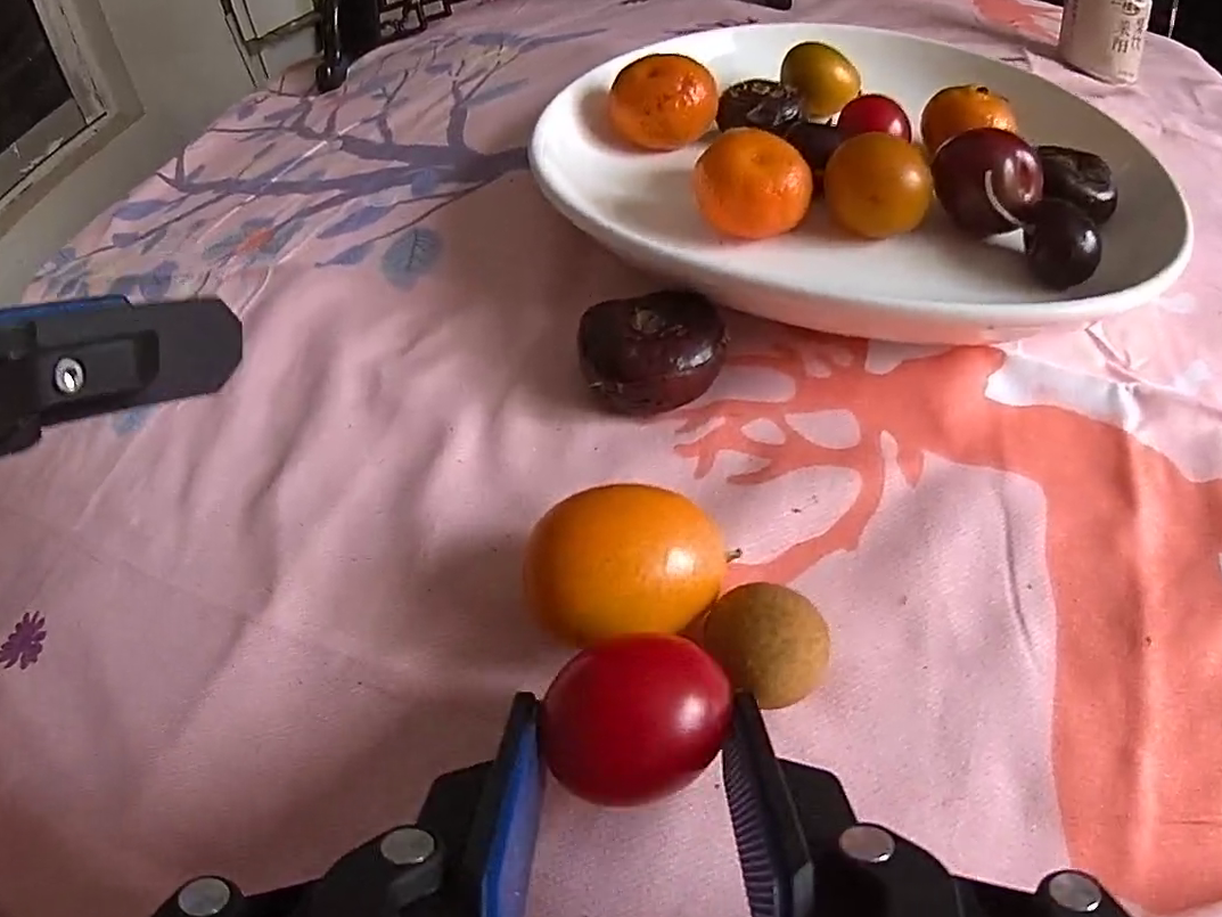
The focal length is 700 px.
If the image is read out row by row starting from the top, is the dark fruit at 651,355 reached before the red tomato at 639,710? yes
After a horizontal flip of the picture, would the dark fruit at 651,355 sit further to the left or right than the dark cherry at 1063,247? right
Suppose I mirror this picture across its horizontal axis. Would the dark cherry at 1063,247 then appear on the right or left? right
